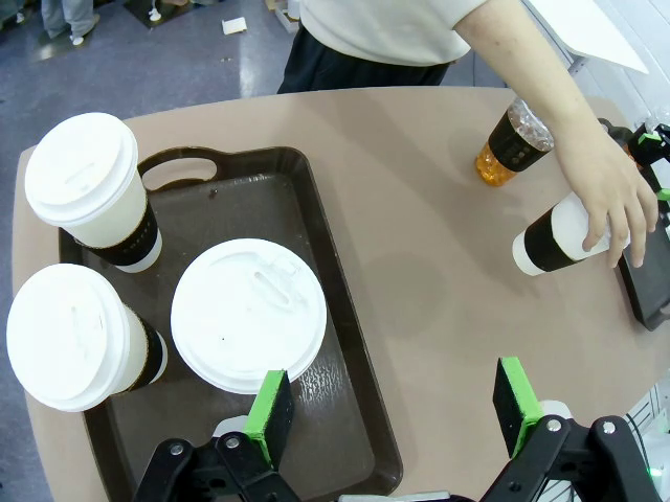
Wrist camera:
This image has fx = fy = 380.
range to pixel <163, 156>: 36.9cm.
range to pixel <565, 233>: 35.3cm.
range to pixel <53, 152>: 20.1cm.
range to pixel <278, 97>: 46.6cm.
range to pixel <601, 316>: 47.5cm.
